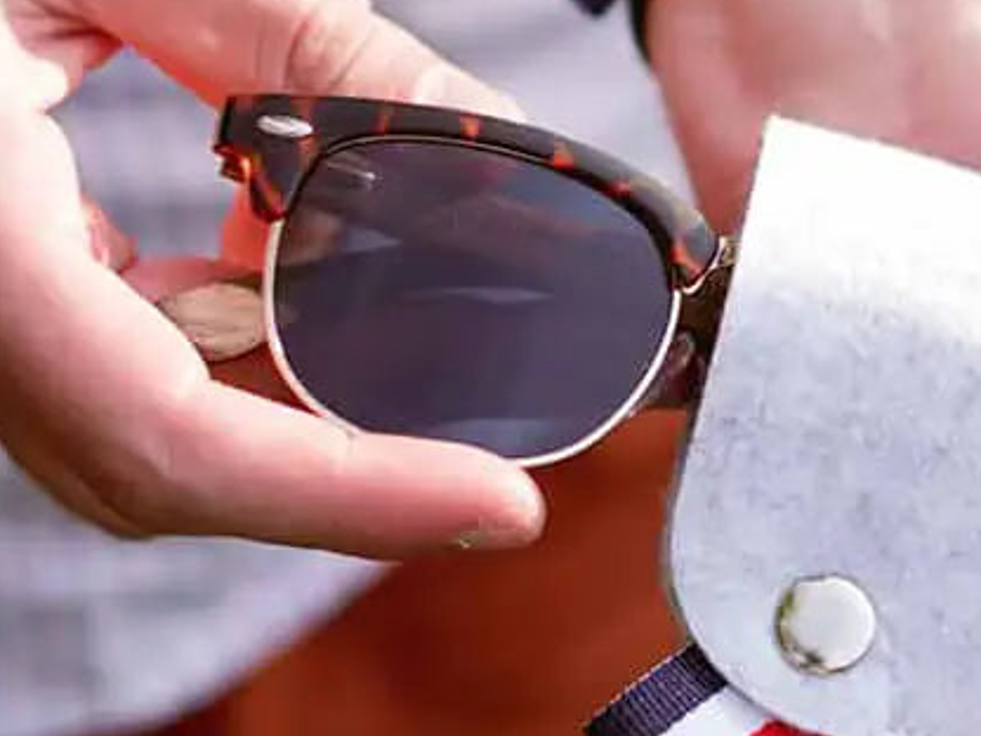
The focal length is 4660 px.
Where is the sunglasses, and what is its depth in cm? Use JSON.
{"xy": [463, 277], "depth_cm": 56.6}
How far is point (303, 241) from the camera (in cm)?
56.1
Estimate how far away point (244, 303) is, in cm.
56.6
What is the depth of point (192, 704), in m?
0.683
